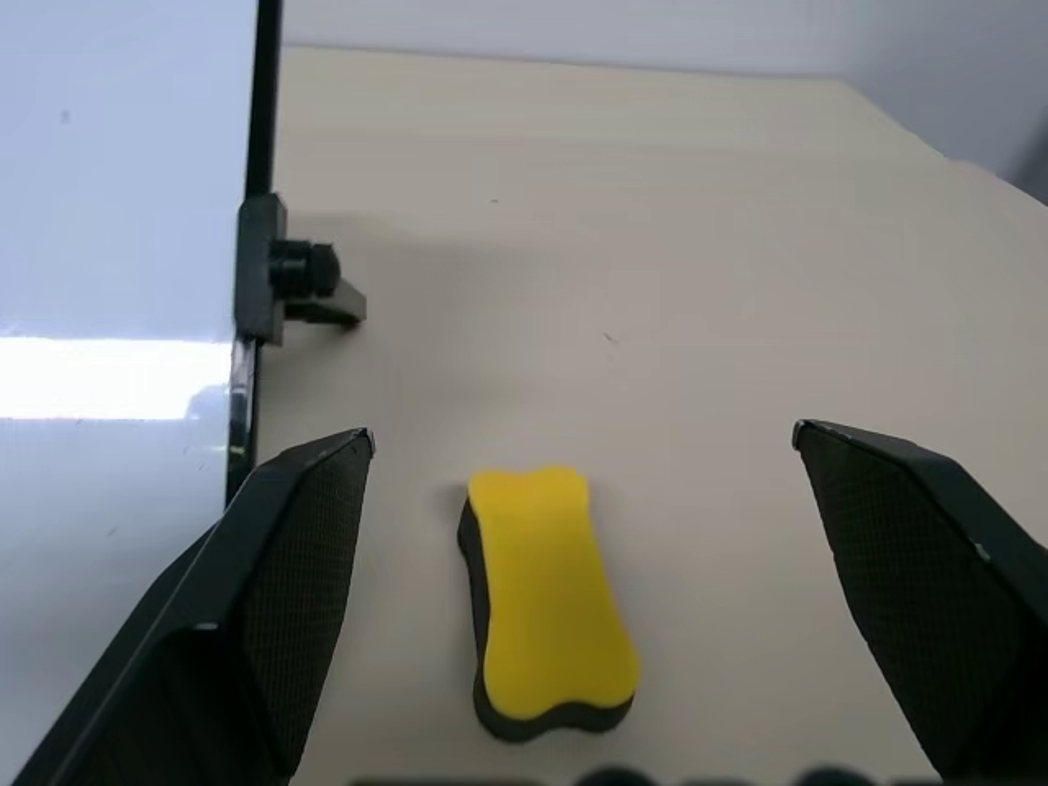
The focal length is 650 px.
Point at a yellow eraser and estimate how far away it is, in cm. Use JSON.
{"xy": [559, 664], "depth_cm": 14.9}
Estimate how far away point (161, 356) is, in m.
0.14
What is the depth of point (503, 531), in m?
0.17
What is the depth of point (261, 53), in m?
0.16
